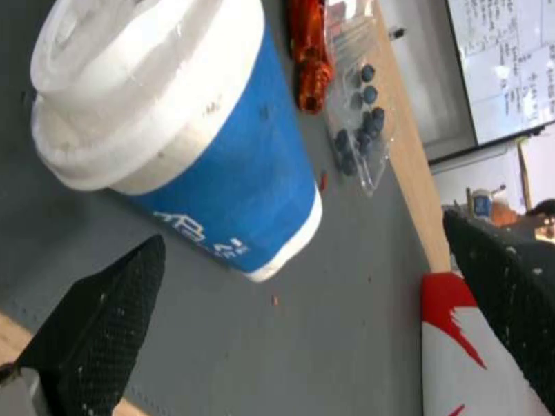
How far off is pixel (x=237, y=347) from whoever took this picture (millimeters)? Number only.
189

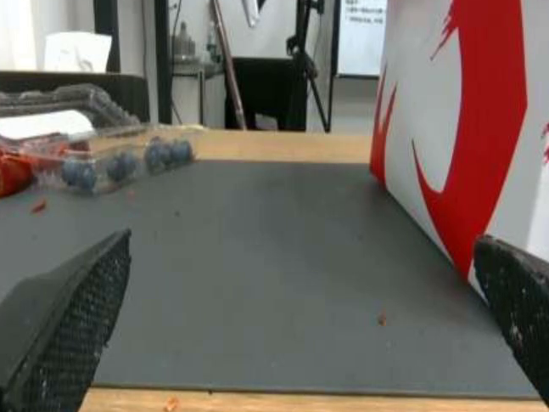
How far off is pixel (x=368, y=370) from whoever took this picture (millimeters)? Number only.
180

